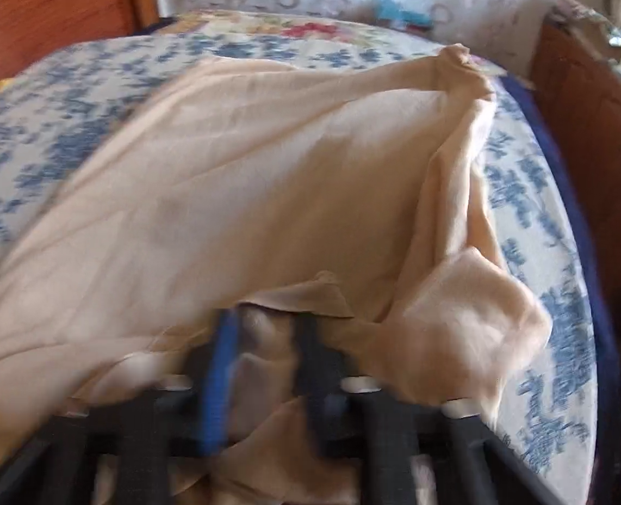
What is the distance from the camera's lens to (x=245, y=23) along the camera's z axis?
1.071 m

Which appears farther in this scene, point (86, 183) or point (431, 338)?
point (86, 183)

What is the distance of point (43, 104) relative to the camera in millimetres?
248

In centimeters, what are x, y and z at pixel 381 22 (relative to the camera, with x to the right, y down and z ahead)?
(42.4, -120.4, 145.6)

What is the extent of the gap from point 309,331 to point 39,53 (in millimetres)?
1158

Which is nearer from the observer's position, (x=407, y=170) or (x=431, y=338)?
(x=431, y=338)

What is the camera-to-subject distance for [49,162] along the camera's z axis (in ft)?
0.629

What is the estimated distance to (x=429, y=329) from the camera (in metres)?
0.100

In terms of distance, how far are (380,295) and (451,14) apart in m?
2.034

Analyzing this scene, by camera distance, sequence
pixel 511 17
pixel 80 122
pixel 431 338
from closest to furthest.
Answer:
pixel 431 338
pixel 80 122
pixel 511 17

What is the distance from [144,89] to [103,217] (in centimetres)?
17.1

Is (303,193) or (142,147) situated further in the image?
(142,147)

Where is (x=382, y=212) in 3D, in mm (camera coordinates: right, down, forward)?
(32, -17, 146)

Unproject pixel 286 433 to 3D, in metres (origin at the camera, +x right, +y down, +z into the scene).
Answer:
(-0.005, 0.047, 0.077)

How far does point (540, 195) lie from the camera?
0.658 ft

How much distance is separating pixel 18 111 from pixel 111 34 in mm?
1036

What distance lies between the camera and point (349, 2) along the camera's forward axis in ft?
5.080

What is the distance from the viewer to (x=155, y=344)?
11.5 cm

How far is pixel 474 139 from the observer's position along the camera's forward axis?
143mm

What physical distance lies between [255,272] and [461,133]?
11.6 cm

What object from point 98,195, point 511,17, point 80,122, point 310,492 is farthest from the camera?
point 511,17

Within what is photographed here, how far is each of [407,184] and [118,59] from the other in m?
0.369

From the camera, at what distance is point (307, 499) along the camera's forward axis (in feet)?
0.221
